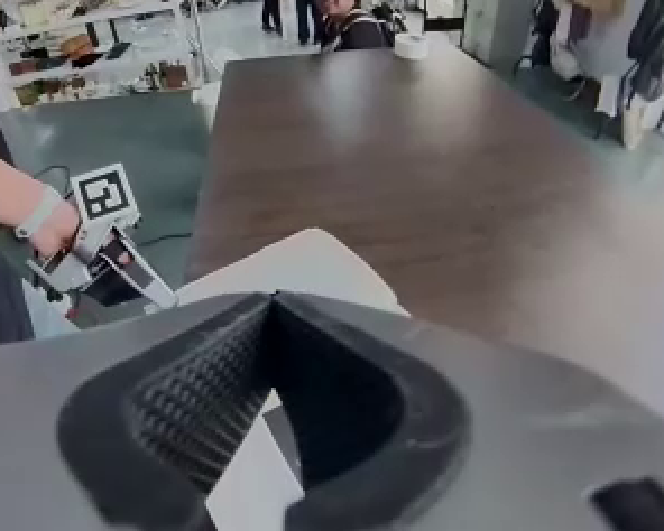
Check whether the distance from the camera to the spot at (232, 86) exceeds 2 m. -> Nope.
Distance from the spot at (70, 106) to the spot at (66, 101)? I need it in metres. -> 0.15 m.
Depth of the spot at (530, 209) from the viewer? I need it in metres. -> 0.54 m.
